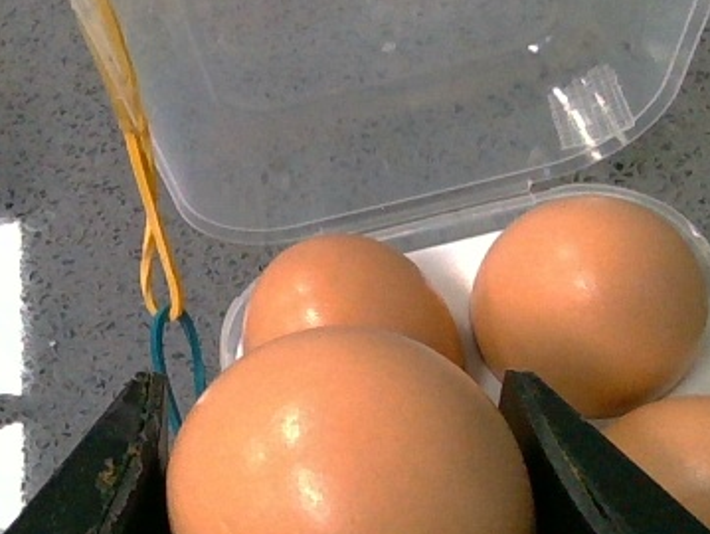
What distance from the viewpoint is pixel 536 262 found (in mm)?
147

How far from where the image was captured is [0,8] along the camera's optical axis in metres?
0.310

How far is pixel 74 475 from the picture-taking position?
2.94 inches

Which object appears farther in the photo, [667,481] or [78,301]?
[78,301]

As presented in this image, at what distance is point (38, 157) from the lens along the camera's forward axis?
255 millimetres

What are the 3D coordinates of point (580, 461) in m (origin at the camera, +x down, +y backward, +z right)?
(0.020, -0.084, 0.022)

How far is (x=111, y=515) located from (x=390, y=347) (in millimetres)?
34

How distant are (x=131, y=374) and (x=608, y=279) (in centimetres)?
12.3

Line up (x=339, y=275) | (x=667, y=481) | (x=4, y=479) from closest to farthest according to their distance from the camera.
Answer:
(x=667, y=481) < (x=339, y=275) < (x=4, y=479)

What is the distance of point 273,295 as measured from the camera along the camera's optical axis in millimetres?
144

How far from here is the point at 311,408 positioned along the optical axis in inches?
3.11

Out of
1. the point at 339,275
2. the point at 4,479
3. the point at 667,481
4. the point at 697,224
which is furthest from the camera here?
the point at 697,224

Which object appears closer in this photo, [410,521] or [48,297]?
[410,521]

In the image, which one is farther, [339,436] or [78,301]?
[78,301]

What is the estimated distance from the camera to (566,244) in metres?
0.146

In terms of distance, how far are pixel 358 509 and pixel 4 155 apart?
0.228 meters

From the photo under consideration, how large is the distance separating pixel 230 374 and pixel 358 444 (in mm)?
18

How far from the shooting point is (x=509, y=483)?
0.269 ft

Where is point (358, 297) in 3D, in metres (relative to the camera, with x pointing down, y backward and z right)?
(0.005, -0.141, 0.000)

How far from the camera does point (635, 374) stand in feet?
0.473

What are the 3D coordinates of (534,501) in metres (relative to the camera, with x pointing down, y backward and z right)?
(0.025, -0.087, 0.019)

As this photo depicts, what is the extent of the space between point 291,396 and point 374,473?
0.011m
